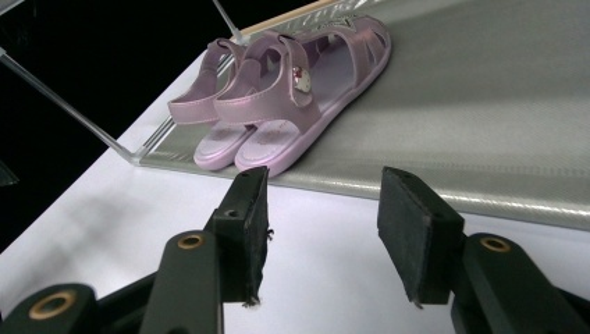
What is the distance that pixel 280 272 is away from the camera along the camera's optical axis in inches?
6.55

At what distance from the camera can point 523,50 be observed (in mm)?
174

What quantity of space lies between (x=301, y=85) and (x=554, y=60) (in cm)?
13.6

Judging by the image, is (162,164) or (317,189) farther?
(162,164)

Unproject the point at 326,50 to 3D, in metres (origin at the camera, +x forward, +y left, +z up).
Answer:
(0.283, -0.030, 0.109)

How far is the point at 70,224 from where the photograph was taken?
38.5 centimetres

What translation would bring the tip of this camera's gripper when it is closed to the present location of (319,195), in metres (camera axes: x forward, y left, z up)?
(0.076, -0.007, -0.011)

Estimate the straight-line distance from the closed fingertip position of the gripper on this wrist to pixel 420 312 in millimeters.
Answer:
64

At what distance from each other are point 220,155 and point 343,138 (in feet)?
0.32

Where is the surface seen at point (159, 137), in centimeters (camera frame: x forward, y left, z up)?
(41.5, 18.6, 4.1)

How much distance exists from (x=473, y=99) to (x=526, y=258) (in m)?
0.13

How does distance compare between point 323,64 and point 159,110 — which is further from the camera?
point 159,110

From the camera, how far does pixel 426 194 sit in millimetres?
81

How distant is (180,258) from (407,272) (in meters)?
0.06

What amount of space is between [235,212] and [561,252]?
116 millimetres

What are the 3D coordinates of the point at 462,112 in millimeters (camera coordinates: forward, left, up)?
(169, -94, 31)

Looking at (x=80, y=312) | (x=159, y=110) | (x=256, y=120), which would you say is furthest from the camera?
(x=159, y=110)

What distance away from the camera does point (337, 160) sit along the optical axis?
0.640 feet

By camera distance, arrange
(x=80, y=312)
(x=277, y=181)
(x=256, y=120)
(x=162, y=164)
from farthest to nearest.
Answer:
(x=162, y=164)
(x=277, y=181)
(x=256, y=120)
(x=80, y=312)

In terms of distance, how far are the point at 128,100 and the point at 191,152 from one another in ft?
2.77

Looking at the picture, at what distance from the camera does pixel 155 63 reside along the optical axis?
41.00 inches

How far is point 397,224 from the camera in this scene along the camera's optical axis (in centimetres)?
8.7

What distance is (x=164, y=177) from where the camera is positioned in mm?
326

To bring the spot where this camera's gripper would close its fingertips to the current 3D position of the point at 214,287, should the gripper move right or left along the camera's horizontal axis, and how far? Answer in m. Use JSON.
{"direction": "left", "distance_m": 0.023}

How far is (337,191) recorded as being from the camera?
0.591 feet

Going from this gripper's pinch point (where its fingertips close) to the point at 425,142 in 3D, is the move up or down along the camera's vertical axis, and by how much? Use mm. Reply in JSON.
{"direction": "up", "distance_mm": 20}

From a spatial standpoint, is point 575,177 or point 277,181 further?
point 277,181
